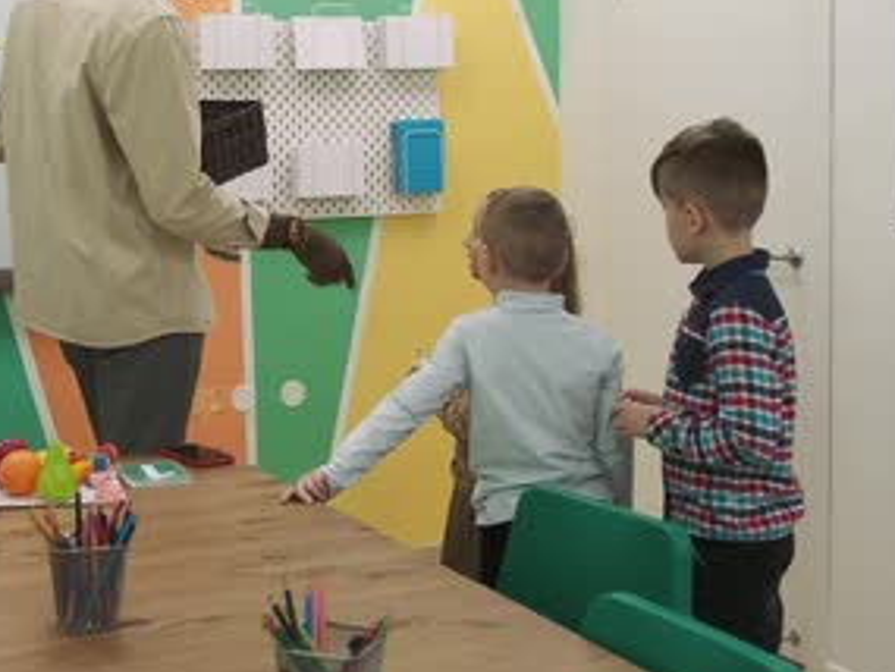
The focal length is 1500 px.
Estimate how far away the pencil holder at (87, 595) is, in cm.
155.3
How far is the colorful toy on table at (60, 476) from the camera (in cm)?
202.1
